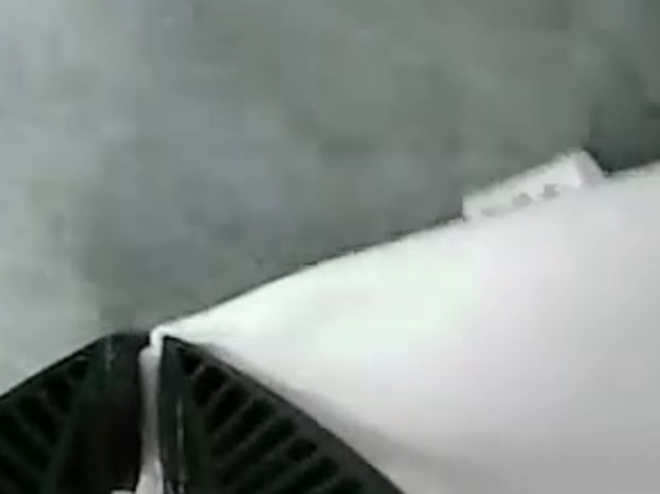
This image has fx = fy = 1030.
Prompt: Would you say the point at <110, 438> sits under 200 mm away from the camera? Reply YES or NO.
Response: YES

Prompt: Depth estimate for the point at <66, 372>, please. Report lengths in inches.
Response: 4.8 in.

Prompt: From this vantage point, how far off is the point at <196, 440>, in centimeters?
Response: It's 10.8 cm away.

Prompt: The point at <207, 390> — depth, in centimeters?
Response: It's 11.8 cm away.

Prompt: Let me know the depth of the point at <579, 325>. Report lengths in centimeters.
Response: Looks like 12.1 cm.

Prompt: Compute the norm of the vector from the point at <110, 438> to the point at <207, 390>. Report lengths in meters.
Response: Somewhere around 0.013 m.

